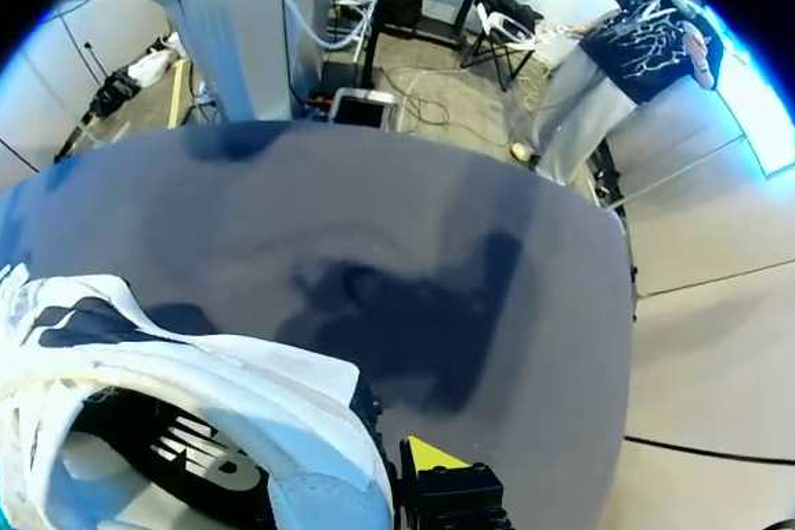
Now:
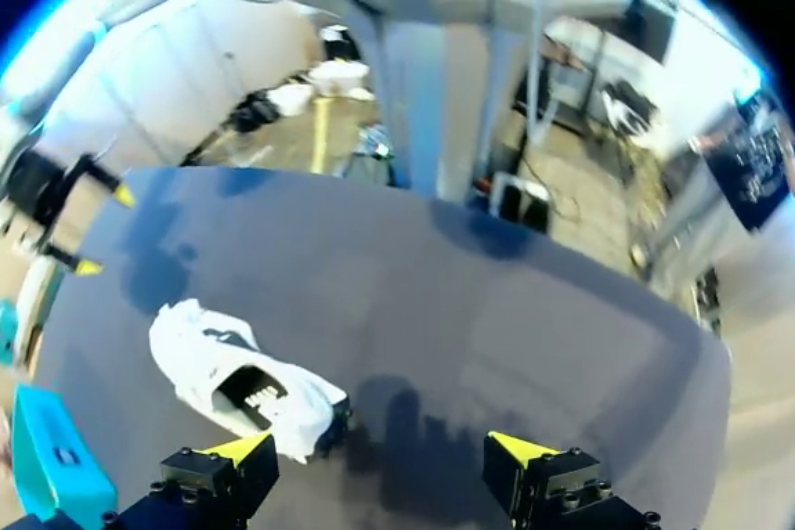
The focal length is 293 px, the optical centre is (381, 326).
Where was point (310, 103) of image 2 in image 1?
[168, 67]
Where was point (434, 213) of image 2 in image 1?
[189, 139]
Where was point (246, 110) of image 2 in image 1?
[106, 93]
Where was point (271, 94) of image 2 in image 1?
[131, 70]
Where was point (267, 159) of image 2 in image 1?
[123, 136]
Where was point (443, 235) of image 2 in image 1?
[193, 157]
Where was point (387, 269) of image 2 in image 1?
[144, 207]
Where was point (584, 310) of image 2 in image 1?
[352, 183]
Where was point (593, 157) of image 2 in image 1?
[467, 65]
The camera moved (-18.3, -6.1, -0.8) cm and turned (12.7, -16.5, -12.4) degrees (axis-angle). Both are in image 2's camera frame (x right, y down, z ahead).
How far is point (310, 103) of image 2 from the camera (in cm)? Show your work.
Match in image 1: (168, 67)
Lens distortion: too large to triangulate
Depth by eye ≈ 175.5 cm
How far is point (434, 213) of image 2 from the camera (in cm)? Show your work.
Match in image 1: (189, 139)
Lens distortion: too large to triangulate
Depth by eye ≈ 37.9 cm
